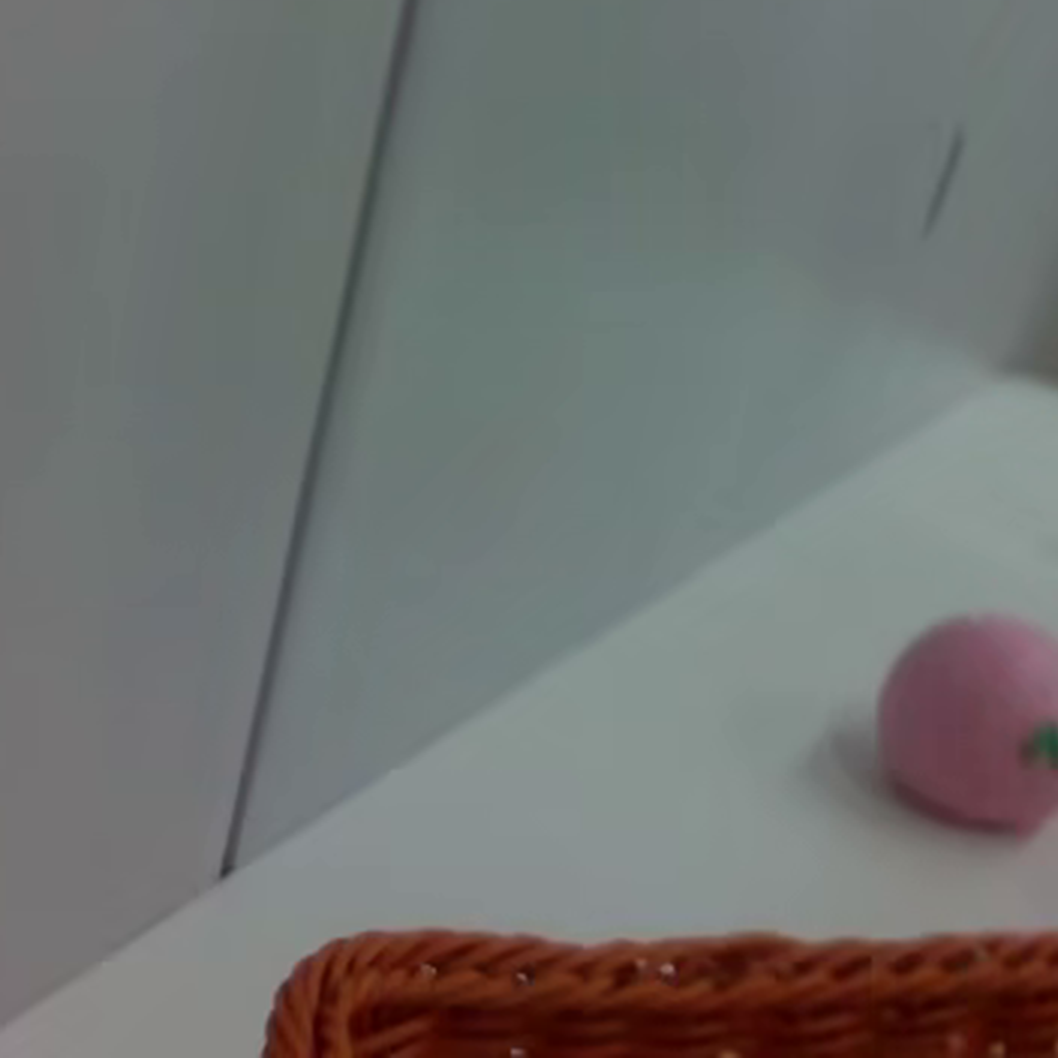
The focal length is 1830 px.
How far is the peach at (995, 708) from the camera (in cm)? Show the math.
Physical size ~ 6.6 cm
Opposite edges: (957, 824), (1024, 624)
Apparent size = sqrt((1024 - 957)**2 + (824 - 624)**2) = 211 px
Depth = focal length * physical size / apparent size = 1830 * 6.6 / 211 = 57.2 cm
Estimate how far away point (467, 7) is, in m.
0.411
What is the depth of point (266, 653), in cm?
45.8
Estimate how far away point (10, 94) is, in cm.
31.3
